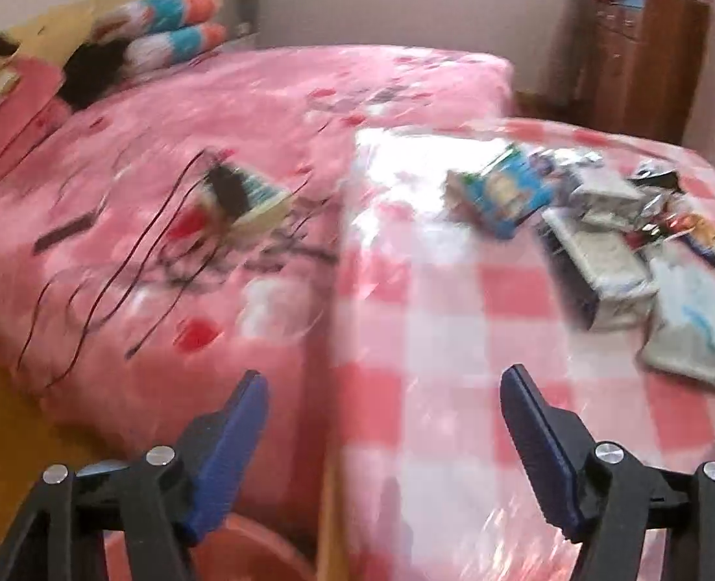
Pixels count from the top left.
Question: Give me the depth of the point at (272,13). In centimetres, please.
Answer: 239.6 centimetres, roughly.

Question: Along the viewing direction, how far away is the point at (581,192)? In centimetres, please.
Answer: The depth is 29.0 centimetres.

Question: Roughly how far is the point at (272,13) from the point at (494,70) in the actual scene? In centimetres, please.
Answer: Just about 207.9 centimetres.

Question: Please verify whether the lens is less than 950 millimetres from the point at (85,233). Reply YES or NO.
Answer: YES

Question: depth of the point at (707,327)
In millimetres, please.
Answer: It's 210 millimetres away.

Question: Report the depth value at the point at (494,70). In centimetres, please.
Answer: Estimated at 120.7 centimetres.

